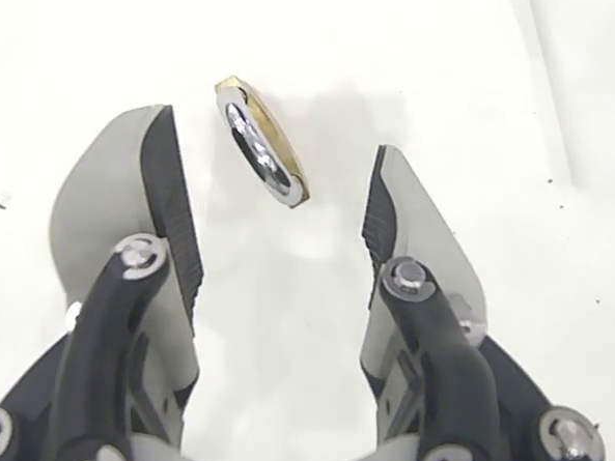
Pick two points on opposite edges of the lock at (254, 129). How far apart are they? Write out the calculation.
True span ≈ 4.6 cm
Edges: (223, 81), (302, 202)
Span in the image = sqrt((302 - 223)^2 + (202 - 81)^2) = 145 px
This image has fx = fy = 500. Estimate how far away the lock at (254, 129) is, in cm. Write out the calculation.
Distance = focal length * true span / span in the image = 500 * 4.6 / 145 = 15.9 cm
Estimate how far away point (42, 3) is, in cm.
17.9
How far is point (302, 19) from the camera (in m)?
0.178
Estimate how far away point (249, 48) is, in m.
0.179
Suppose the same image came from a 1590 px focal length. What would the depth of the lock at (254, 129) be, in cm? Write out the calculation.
Distance = focal length * true span / span in the image = 1590 * 4.6 / 145 = 50.4 cm
